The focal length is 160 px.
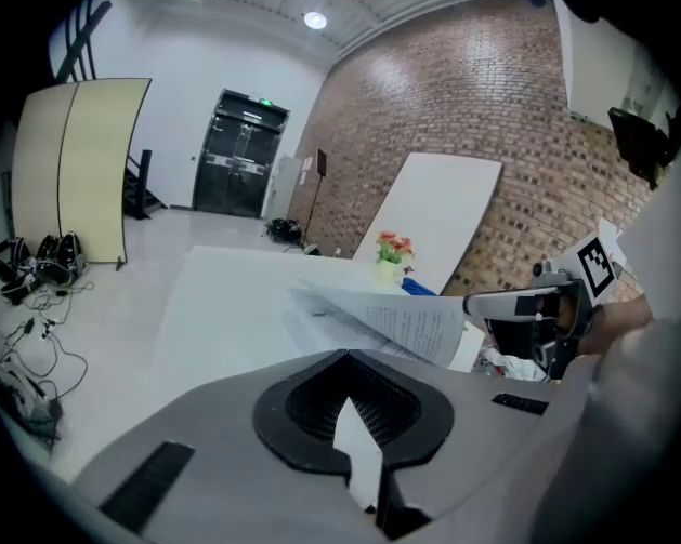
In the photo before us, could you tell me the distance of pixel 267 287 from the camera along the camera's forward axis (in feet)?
1.165

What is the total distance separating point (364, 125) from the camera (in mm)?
1958

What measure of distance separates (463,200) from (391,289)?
996 mm

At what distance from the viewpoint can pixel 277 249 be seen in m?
2.811

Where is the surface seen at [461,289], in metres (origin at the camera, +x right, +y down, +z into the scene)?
(0.958, 0.140, 1.115)

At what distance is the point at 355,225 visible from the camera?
6.865 ft

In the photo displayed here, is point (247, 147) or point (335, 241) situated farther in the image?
point (247, 147)

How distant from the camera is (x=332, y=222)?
2.487 meters

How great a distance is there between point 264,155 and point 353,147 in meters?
3.168

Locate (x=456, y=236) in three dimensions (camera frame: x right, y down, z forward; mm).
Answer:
(800, -247, 977)

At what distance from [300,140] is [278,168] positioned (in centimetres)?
124.4

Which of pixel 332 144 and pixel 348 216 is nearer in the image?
pixel 348 216

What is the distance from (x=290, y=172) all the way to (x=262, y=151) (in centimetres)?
130.0

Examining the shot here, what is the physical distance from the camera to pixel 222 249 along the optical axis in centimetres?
43.5

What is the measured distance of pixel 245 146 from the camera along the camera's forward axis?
3.410 m

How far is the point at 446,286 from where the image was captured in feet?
3.251

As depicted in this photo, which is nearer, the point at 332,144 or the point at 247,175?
the point at 332,144

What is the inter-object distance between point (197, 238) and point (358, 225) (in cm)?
256.1

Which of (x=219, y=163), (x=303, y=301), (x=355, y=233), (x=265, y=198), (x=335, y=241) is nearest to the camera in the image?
(x=303, y=301)

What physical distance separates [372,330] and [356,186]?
218.9cm

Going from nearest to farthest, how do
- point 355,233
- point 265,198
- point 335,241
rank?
point 355,233 < point 335,241 < point 265,198

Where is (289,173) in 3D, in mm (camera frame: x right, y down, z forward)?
(-1271, -2440, 3613)

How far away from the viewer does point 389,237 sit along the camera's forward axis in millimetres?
601
